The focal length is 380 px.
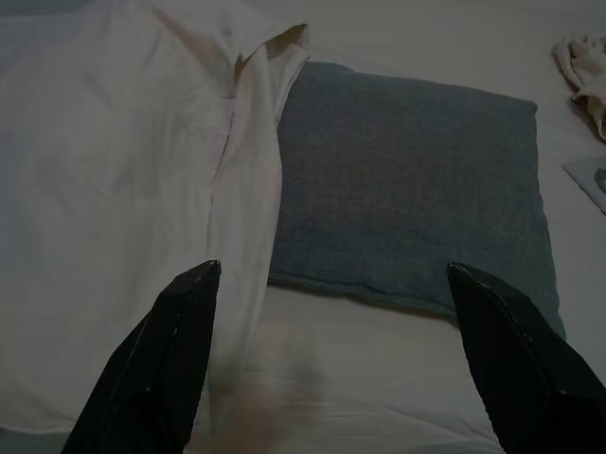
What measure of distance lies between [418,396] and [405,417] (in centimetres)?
1.8

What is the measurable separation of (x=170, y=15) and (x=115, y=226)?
0.568 feet

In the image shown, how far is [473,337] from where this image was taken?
96mm

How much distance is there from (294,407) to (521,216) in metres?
0.229

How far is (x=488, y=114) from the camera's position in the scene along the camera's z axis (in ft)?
1.175

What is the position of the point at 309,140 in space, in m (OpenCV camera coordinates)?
(0.005, -0.068, 0.318)

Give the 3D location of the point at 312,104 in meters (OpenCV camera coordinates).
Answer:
(0.009, -0.104, 0.339)

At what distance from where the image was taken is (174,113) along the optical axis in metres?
0.265

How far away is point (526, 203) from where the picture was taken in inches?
12.30

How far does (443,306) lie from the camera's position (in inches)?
11.86

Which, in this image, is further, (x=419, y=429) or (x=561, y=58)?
(x=561, y=58)

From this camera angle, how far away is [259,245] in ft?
0.888

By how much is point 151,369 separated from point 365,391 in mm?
249

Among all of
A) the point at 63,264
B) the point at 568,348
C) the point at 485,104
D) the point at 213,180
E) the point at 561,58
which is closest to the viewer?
the point at 568,348

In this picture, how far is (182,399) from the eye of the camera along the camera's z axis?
77 mm

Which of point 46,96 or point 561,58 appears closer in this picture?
point 46,96

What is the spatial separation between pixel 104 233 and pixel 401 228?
207 mm

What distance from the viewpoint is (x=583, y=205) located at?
416 millimetres

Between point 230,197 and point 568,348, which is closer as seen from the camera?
point 568,348

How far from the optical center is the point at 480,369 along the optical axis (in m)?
0.091

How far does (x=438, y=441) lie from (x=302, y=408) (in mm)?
102

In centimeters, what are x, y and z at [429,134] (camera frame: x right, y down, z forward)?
(10.9, -7.6, 33.4)

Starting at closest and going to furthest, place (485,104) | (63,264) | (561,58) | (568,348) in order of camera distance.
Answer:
(568,348), (63,264), (485,104), (561,58)
